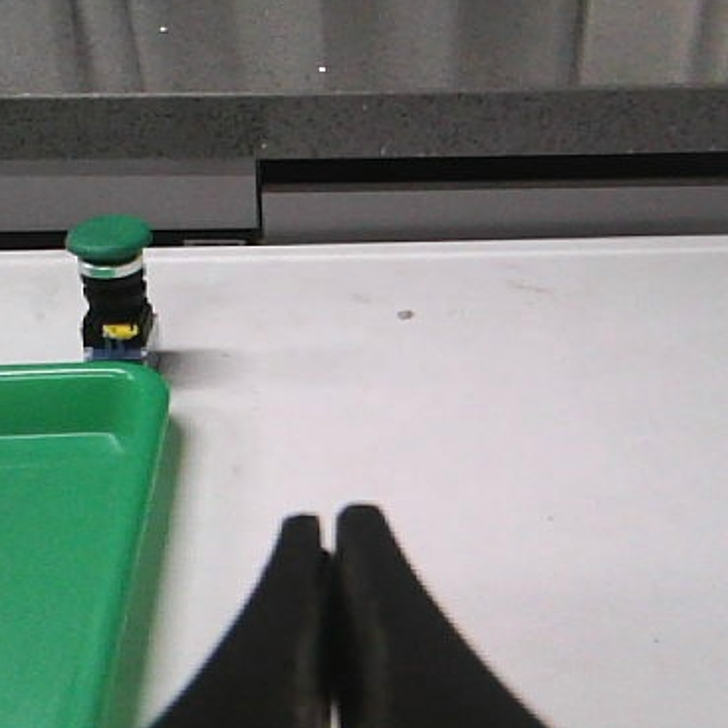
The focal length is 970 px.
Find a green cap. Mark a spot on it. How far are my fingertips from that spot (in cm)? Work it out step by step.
Where the fingertips would meet: at (350, 586), depth ≈ 11.7 cm
Green cap: at (104, 241), depth ≈ 42.9 cm
Forward = object depth - fingertip depth = 42.9 - 11.7 = 31.2 cm
Right of the fingertips ≈ -10.0 cm
Down from the fingertips ≈ -6.6 cm
Distance = √(forward² + right² + down²) = √(31.2² + (-10.0)² + (-6.6)²) = 33.4 cm
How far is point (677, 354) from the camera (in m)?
0.484
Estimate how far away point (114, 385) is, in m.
0.425
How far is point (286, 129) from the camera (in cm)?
55.9
